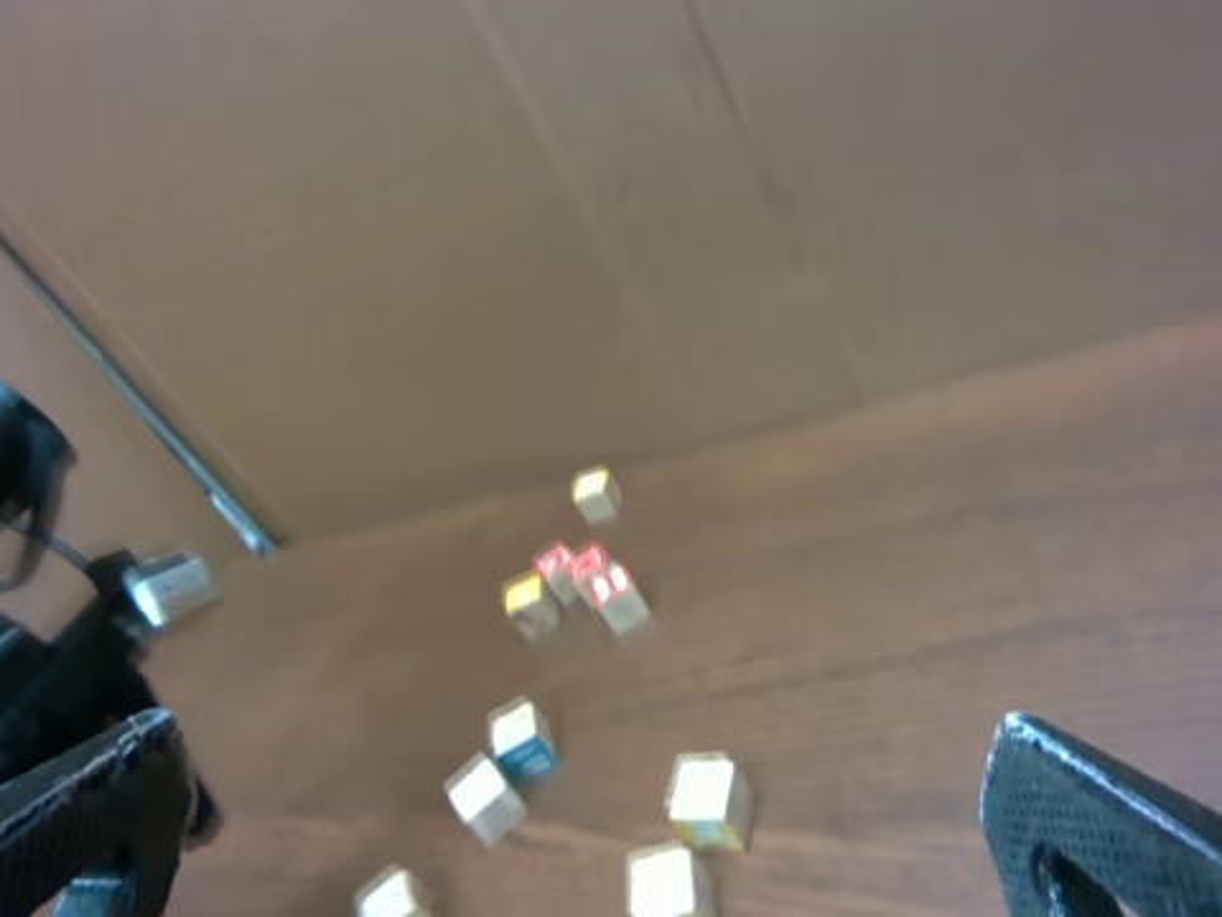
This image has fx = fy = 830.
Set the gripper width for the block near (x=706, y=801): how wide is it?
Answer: About 0.042 metres.
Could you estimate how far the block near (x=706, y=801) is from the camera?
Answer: About 0.402 metres.
